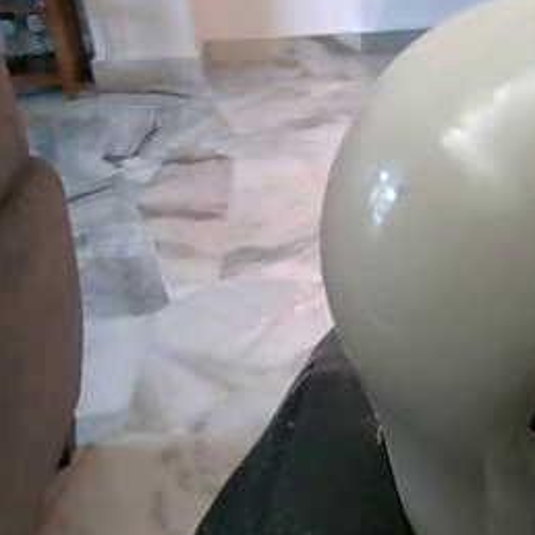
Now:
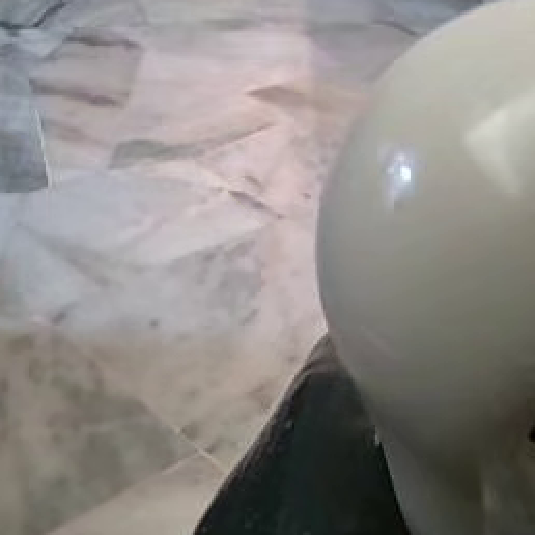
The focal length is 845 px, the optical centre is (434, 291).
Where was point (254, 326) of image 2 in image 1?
hidden
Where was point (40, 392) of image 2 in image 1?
[194, 500]
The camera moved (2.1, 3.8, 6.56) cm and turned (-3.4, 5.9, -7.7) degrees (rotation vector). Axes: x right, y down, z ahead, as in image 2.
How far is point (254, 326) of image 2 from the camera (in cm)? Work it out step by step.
In image 1: hidden, so can't triangulate
Depth by eye ≈ 129.4 cm
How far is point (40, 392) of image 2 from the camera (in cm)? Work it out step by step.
In image 1: (194, 500)
Lens distortion: small
With the camera's turn undone = (194, 500) rotated by (3.4, -5.9, 7.7) degrees = (77, 414)
Disparity in x = 77 − 40 = 37 px
Pixels from centre = 77 − 434 = -357 px
Depth = (focal length × move right − pixels from centre × move ahead) / disparity = (845 × 2.1 − (-357) × 6.56) / 37 = (1774.5 − (-2341.92)) / 37 = 4116.42 / 37 = 111.3 cm
